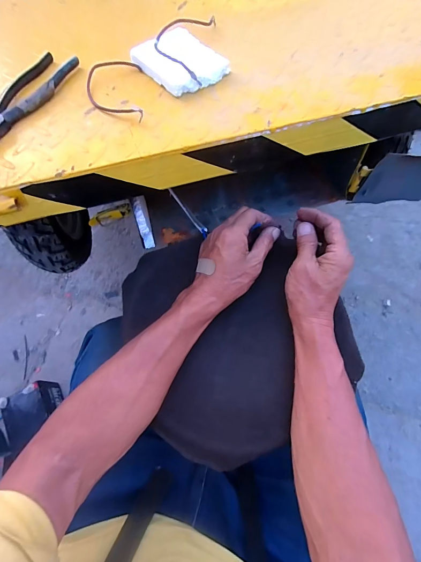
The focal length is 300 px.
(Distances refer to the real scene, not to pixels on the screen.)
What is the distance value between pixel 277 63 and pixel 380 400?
0.764 m

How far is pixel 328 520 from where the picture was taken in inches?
11.42

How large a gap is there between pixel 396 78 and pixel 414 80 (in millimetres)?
19

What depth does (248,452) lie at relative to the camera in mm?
357

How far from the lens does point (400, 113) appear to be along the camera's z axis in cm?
34.6

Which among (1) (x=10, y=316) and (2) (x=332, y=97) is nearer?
(2) (x=332, y=97)

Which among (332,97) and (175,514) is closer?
(332,97)

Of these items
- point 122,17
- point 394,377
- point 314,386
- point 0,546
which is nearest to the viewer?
point 0,546

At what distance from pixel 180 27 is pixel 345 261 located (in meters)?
0.369

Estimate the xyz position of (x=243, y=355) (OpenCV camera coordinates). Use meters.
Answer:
(0.043, 0.097, 0.390)

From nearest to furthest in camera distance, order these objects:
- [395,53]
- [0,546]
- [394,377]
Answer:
1. [0,546]
2. [395,53]
3. [394,377]

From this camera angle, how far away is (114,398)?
324 mm

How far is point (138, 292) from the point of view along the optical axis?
424 mm

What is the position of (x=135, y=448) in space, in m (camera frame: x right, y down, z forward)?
(-0.118, 0.262, 0.474)

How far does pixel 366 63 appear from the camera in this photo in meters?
0.365

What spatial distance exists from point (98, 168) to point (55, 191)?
55 mm

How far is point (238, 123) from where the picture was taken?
327 millimetres

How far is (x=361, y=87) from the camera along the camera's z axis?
0.344 meters

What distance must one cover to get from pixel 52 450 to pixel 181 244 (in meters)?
0.296

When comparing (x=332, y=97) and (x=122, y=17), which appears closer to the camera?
(x=332, y=97)

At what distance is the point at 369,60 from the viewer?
14.40 inches

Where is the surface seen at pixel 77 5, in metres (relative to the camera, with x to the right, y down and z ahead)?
(-0.201, -0.419, 0.459)

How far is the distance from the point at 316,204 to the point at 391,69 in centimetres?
18.2
